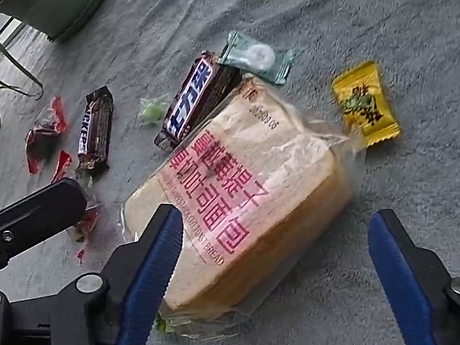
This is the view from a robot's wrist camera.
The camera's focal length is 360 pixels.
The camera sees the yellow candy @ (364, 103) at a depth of 18 cm.
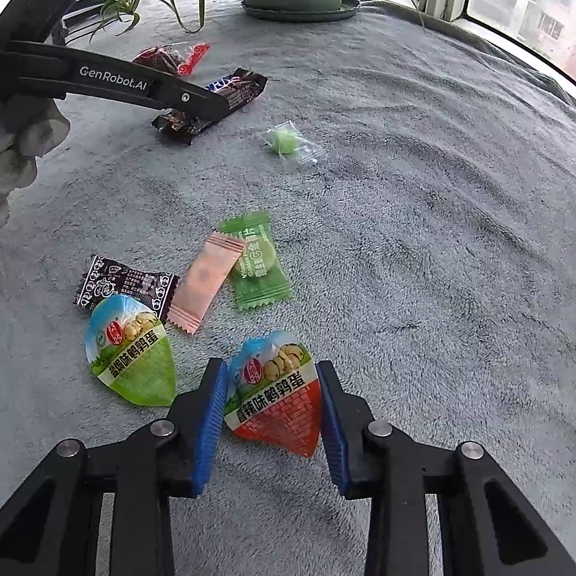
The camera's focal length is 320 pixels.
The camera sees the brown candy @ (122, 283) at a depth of 14 cm.
